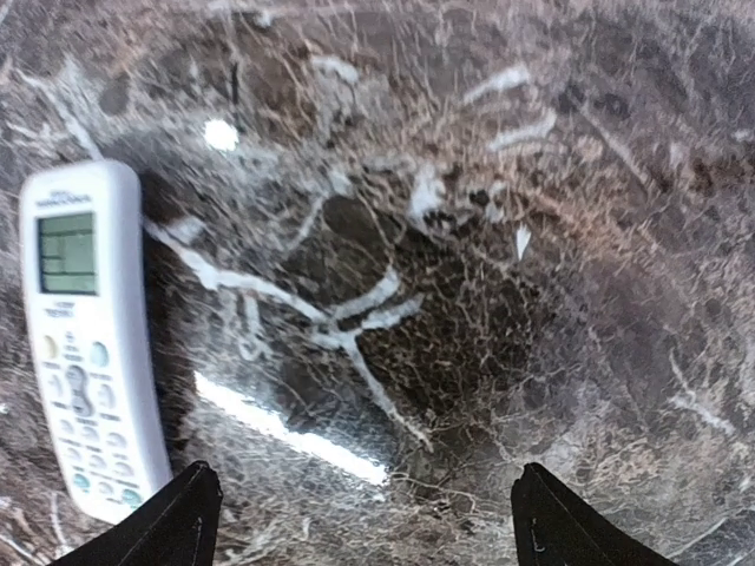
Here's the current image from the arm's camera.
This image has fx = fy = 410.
Question: Must the end effector translate rightward to align with the white remote control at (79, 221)?
Answer: No.

Question: Give the along-axis distance from the fingertip plane to the white remote control. Reply in plain English.
Answer: 0.036 meters from the fingertips.

Question: How far vertically does the white remote control sit from the gripper's forward line, in the gripper's own frame? Reply in plain English.
Answer: The white remote control is 0.061 meters up.

